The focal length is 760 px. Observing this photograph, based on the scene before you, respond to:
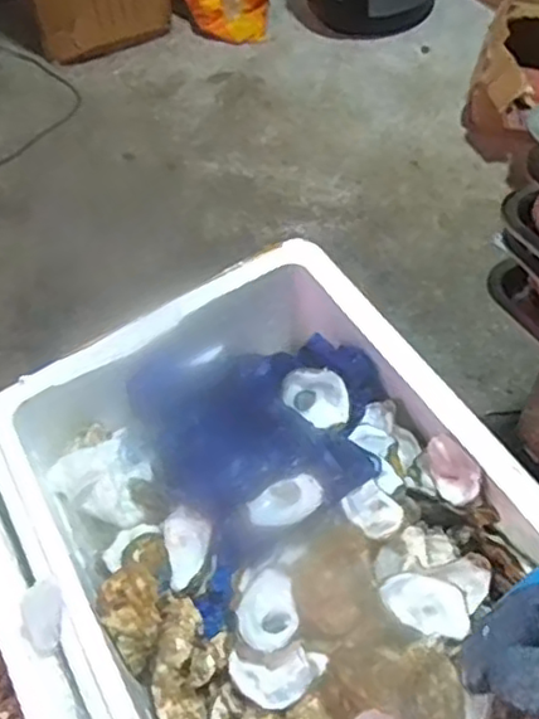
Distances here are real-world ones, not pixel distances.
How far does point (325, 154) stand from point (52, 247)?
1.576 feet

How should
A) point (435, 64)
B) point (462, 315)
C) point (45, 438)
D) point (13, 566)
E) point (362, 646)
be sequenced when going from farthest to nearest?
point (435, 64) > point (462, 315) > point (45, 438) > point (13, 566) > point (362, 646)

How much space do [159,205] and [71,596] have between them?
76.1 cm

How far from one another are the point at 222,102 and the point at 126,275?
1.397ft

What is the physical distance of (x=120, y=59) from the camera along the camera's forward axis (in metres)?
1.501

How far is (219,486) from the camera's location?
66.7 cm

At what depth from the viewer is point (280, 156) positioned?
1299 millimetres

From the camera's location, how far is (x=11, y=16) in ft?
5.674

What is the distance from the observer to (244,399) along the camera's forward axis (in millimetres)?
681

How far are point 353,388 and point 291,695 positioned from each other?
0.310 m

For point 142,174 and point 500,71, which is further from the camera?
point 142,174

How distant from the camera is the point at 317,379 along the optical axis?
73.4cm

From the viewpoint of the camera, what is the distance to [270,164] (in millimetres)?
1293

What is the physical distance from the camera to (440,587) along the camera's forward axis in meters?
0.617

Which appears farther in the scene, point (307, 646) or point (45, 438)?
point (45, 438)

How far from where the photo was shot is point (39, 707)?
0.587m

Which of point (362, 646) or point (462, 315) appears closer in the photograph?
point (362, 646)

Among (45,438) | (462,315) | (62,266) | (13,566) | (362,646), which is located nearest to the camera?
(362,646)

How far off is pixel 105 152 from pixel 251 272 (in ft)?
2.156

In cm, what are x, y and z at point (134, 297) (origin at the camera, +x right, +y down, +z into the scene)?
(-20.2, -9.3, 114.6)

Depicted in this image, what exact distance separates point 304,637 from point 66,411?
331 millimetres

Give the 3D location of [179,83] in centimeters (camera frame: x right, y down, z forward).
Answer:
(-17.0, -52.3, 142.8)

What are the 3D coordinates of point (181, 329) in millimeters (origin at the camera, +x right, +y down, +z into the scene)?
(-89, -31, 779)
